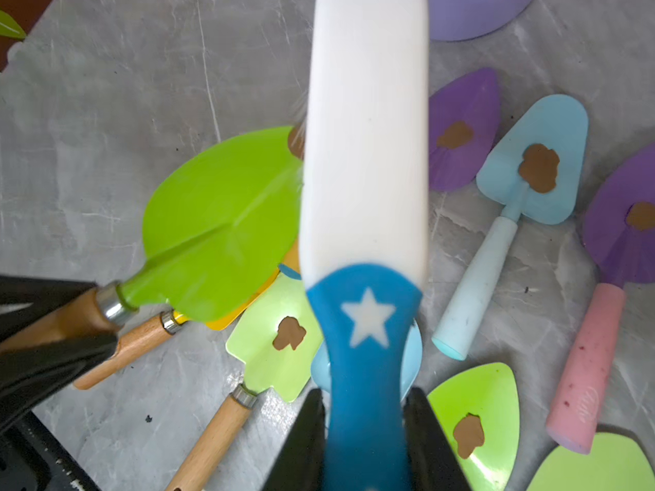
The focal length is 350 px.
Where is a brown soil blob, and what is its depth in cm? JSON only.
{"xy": [539, 168], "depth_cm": 27.2}
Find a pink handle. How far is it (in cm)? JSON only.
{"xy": [573, 417], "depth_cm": 20.8}
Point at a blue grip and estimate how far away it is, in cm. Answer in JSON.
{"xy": [364, 301], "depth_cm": 8.1}
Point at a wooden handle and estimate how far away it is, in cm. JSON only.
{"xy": [213, 445], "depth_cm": 25.6}
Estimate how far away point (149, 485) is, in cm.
28.3
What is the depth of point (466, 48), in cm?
31.4
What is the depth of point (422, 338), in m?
0.267
